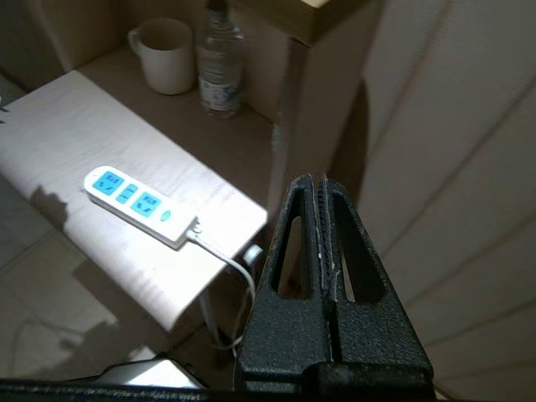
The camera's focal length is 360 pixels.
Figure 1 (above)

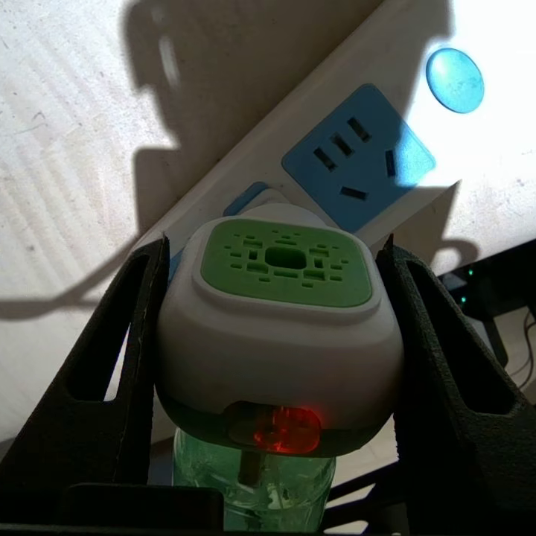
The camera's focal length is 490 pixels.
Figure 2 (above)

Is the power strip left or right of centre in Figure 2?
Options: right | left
right
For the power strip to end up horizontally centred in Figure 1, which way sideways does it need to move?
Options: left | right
right
